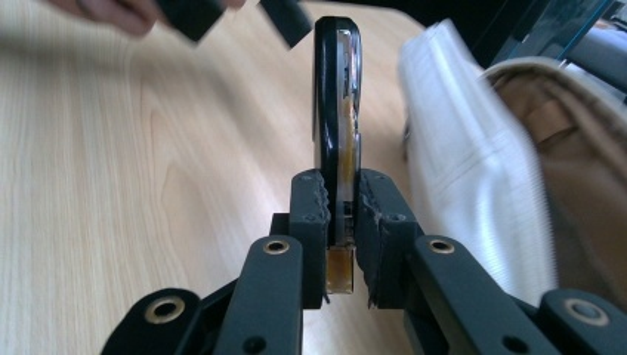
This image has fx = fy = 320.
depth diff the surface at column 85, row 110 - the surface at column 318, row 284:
0.148 meters
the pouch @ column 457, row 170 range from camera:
0.119 meters
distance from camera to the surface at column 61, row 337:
0.131 meters
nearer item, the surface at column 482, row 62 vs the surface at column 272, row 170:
The surface at column 272, row 170
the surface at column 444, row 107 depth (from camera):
0.145 meters
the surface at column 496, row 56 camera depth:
1.265 meters
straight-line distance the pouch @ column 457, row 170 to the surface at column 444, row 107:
0.039 meters
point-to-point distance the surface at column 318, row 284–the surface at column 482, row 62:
1.459 meters
